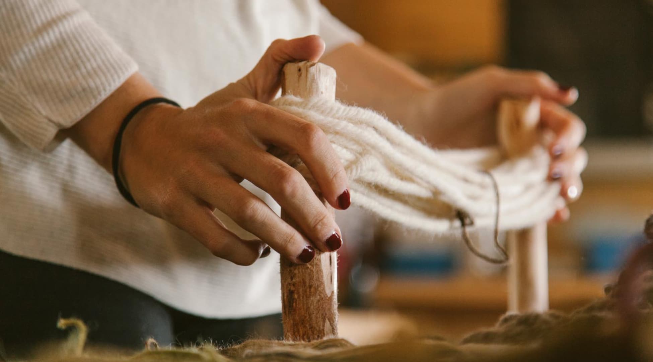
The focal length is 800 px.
Q: how wide is the wooden dowel at x=322, y=269, more than 0.6 inches? Return a boolean.
A: True
Q: Determine the physical width of the thin dark thread at x=470, y=222. Answer in a sentence.
A: For the thin dark thread at x=470, y=222, the width is 1.1 inches.
Q: How much does the wooden dowel at x=322, y=269 measure along its longest side? Answer in a sentence.
A: The estimated length of the wooden dowel at x=322, y=269 is 6.6 inches.
Q: How far into the scene is the coiled white yarn at x=427, y=174, counting from the camera? Answer in a sentence.
A: From where the picture was taken, the coiled white yarn at x=427, y=174 is about 22.2 inches away.
